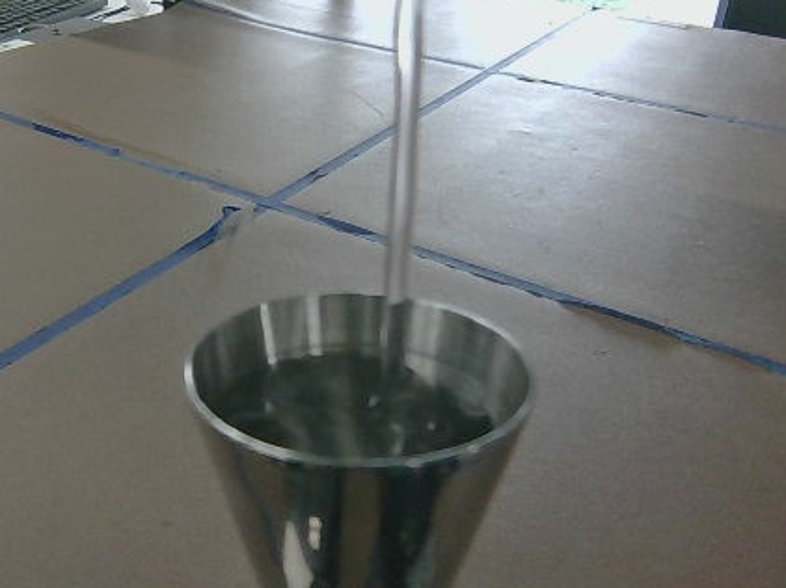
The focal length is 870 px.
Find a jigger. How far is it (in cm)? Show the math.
Pixel: (354, 536)
Endpoints: (218, 468), (501, 468)
Span in the image = 501 - 218 = 283 px
True span ≈ 3.8 cm
Depth = focal length * true span / span in the image = 870 * 3.8 / 283 = 11.7 cm
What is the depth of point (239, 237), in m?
0.520
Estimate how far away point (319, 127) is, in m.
0.704
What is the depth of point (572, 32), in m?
1.047
